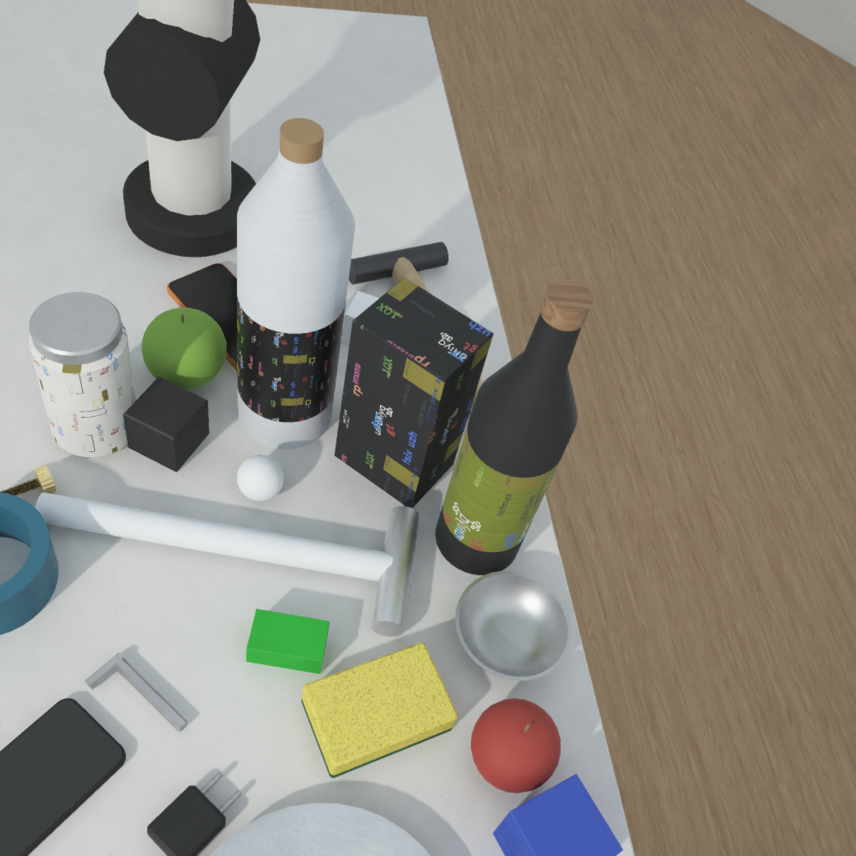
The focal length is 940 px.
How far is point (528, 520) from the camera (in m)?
0.764
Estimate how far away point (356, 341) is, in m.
0.739
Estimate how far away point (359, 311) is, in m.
0.925
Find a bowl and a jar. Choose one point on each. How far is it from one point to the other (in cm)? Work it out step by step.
Bowl: at (513, 626), depth: about 78.6 cm
Jar: at (83, 371), depth: about 73.3 cm
Difference in the image plane: about 39.8 cm
Depth difference = 78.6 - 73.3 = 5.3 cm
Distance = sqrt(difference in the image plane^2 + depth difference^2) = sqrt(39.8^2 + 5.3^2) = 40.2 cm
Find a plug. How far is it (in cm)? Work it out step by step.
Position in the image: (189, 821)
Opposite edges: (177, 796), (215, 835)
Apparent span = sqrt((215 - 177)^2 + (835 - 796)^2) = 54 px
Actual span: about 3.7 cm
Distance from the camera = focal length * actual span / apparent span = 940 * 3.7 / 54 = 64.4 cm
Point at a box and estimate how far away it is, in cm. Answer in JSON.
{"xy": [408, 389], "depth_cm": 73.7}
